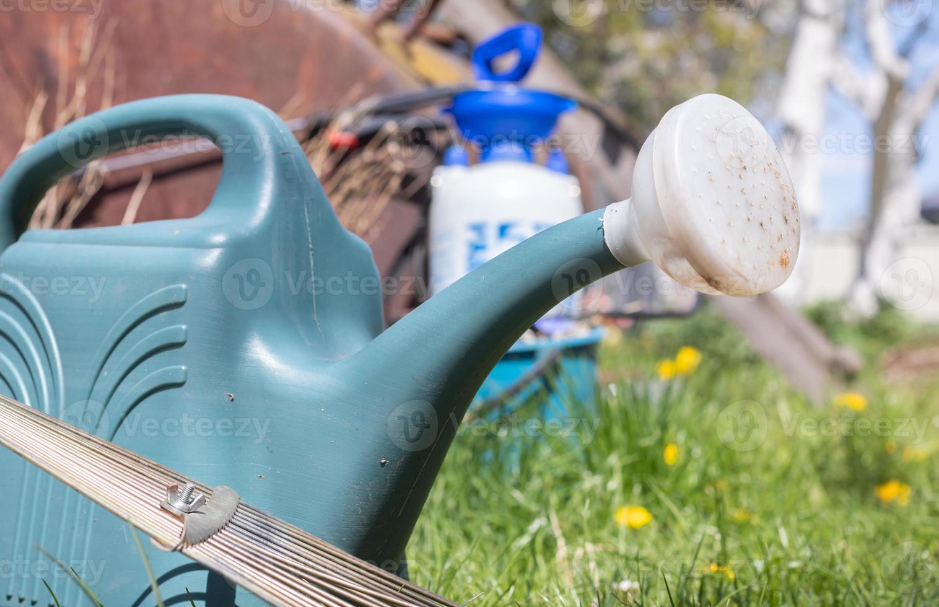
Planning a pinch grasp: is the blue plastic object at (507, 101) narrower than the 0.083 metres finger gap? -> No.
